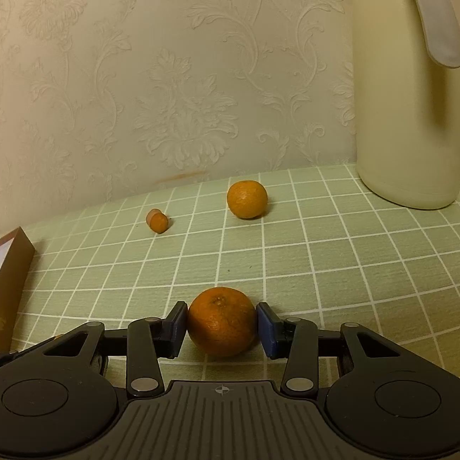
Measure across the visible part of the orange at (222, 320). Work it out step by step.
True span ≈ 3.6 cm
Edge pixels: (222, 287), (222, 357)
Span in pixels = 357 - 287 = 70 px
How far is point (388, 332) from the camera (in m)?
0.137
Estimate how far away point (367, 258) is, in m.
0.187
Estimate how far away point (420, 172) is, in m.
0.185
